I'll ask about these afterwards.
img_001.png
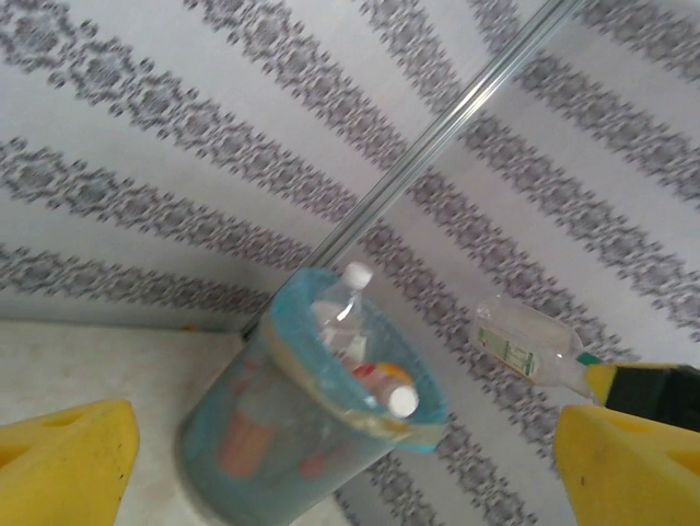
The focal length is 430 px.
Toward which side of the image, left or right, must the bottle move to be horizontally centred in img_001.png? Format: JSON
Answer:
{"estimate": "left"}
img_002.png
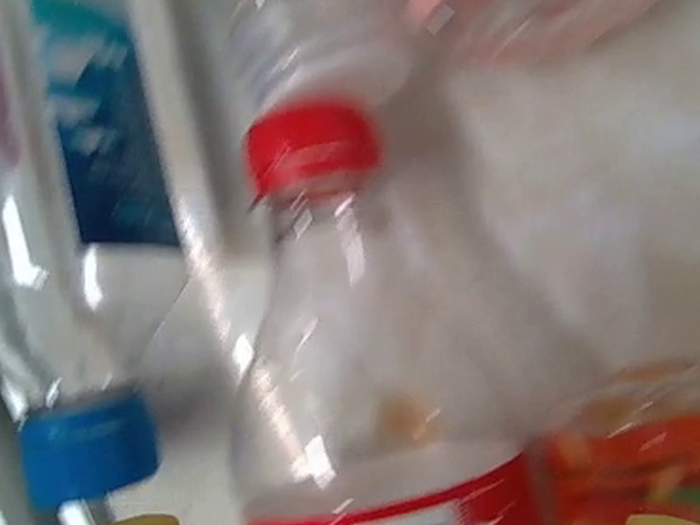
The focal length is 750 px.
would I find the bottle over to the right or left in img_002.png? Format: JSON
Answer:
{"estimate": "left"}
